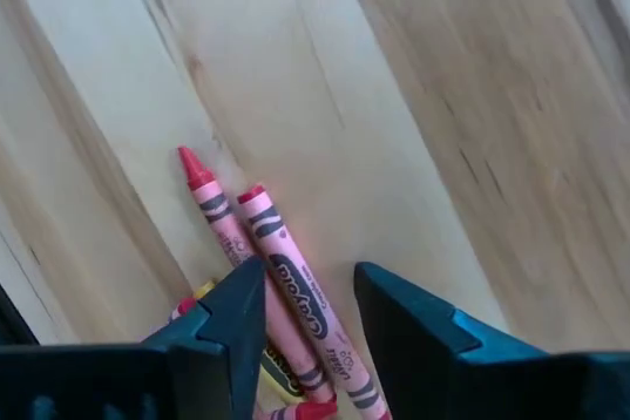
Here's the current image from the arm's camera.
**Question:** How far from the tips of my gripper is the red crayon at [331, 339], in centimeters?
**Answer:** 1.9 centimeters

